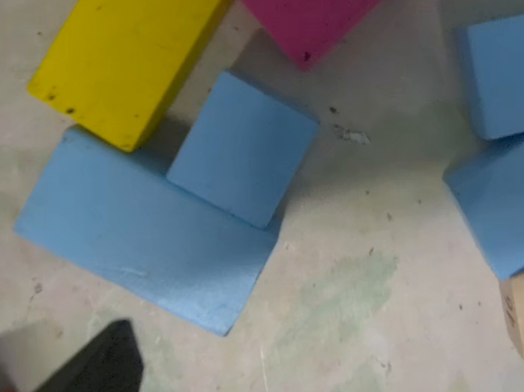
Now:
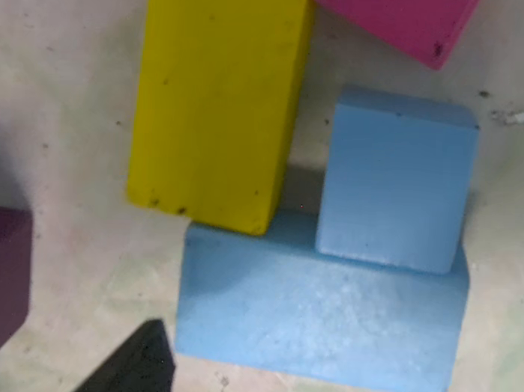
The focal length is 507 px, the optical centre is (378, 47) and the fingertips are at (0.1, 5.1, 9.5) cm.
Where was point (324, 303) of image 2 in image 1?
[156, 225]
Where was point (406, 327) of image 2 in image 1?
[216, 263]
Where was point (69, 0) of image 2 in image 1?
out of view
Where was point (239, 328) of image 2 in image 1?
[78, 225]
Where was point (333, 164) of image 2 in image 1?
[200, 122]
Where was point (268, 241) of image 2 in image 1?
[130, 159]
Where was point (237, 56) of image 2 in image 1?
[161, 9]
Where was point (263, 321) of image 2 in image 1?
[100, 225]
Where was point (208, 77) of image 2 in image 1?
[132, 16]
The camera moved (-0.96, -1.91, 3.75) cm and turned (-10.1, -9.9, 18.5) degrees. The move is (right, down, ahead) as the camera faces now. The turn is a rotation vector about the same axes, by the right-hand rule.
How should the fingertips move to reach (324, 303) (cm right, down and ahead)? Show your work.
In image 1: (156, 225)
Lens distortion: small
Corrected for the turn = (156, 225) rotated by (10.1, 9.9, -18.5) degrees = (308, 166)
Shift in y = 166 - 303 = -137 px
Pixels from centre = 166 - 47 = 119 px
Depth = (focal length * move down - pixels from centre * move ahead) / shift = (507 * (-1.91) - 119 * 3.75) / (-137) = (-968.37 - 446.25) / (-137) = -1414.62 / (-137) = 10.3 cm
Right of the camera ≈ -1.1 cm
Down from the camera ≈ 4.9 cm
Offset = (right, down, depth) - fingertips = (-1.1, 4.9, 10.3) - (0.1, 5.1, 9.5) = (-1.2, -0.2, 0.8) cm
Would closing now pinch that exact spot? maybe
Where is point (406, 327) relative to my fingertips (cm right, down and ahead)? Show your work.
In image 1: (216, 263)
Lens distortion: small
Corrected for the turn = (216, 263) rotated by (10.1, 9.9, -18.5) degrees = (370, 183)
Shift in y = 183 - 327 = -144 px
Pixels from centre = 183 - 47 = 136 px
Depth = (focal length * move down - pixels from centre * move ahead) / shift = (507 * (-1.91) - 136 * 3.75) / (-144) = (-968.37 - 510) / (-144) = -1478.37 / (-144) = 10.3 cm
Right of the camera ≈ 0.6 cm
Down from the camera ≈ 5.3 cm
Offset = (right, down, depth) - fingertips = (0.6, 5.3, 10.3) - (0.1, 5.1, 9.5) = (0.5, 0.2, 0.8) cm
Would closing now pinch that exact spot? maybe
